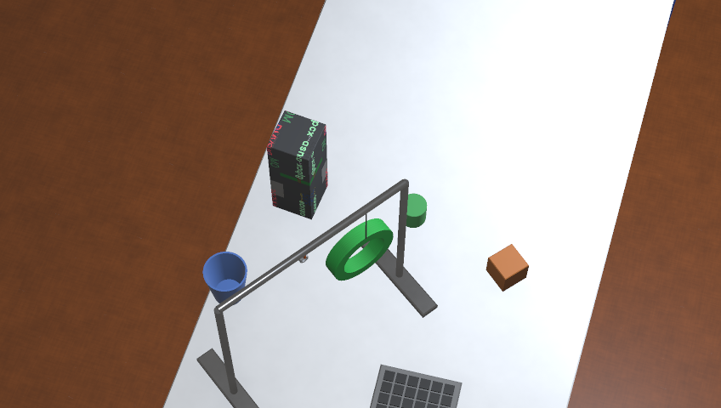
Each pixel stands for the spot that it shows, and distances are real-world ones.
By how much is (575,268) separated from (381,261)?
1.036 feet

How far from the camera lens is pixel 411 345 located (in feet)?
7.691

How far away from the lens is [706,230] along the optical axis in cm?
334.4

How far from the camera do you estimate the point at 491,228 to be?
8.020 ft

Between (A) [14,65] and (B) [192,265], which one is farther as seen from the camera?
(A) [14,65]

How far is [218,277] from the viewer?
238.0 cm

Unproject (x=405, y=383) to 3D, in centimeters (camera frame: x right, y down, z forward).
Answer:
(7.1, 27.9, 229.9)

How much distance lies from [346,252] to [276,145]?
0.222 m

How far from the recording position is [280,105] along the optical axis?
11.477 feet

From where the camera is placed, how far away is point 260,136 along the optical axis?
3458 millimetres

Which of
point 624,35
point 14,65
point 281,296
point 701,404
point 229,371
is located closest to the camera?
point 229,371

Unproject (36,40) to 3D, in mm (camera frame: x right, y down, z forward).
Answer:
(-785, -396, 3584)

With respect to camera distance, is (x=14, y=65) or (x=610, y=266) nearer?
(x=610, y=266)

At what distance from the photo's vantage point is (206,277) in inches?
91.41

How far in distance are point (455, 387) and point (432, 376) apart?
1.57 inches

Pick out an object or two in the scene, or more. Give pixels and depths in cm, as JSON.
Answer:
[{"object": "box", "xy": [298, 164], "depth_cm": 230.2}]

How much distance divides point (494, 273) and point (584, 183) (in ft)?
0.796

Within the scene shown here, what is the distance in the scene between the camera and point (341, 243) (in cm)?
218.9
